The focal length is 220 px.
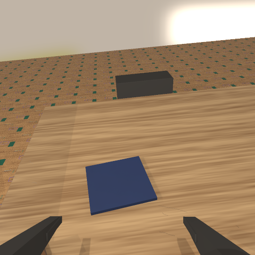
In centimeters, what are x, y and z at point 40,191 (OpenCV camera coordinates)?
(-12.1, 8.9, 30.2)

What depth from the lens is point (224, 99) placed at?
19.71 inches

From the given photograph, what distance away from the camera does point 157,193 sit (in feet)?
0.948

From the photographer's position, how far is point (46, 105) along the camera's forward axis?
253.8cm

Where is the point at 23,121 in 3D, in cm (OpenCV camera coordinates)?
(-108.3, -5.7, 225.2)

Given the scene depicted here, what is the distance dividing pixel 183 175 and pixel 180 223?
0.253 feet

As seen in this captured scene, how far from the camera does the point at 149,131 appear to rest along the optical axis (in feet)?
1.355

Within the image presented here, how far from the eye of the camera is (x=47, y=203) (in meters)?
0.285

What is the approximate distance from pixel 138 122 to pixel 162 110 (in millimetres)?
71

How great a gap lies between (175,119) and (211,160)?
12.9cm

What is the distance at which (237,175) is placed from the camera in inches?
12.13

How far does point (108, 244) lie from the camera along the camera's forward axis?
235 mm

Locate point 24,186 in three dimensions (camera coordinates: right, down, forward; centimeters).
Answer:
(-14.8, 8.5, 31.2)

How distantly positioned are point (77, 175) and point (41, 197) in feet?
0.189

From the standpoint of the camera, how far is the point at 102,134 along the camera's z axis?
41.2 centimetres

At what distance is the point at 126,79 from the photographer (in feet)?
6.126
